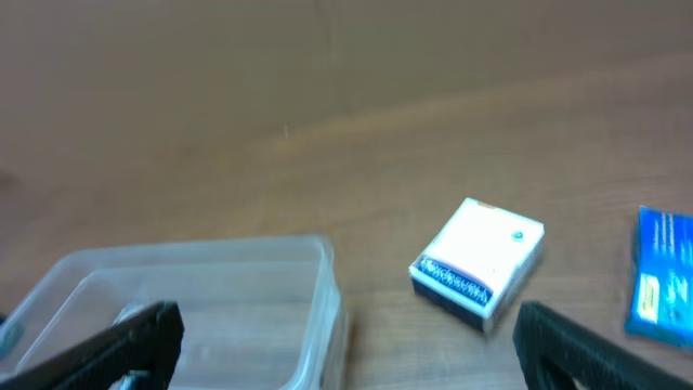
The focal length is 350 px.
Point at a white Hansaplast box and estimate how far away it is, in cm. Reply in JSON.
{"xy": [472, 265], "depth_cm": 31.3}
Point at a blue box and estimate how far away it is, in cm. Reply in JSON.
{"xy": [661, 315], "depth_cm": 25.1}
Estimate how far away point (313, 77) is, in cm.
59.6
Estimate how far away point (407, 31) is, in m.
0.53
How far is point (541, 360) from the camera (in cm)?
8.2
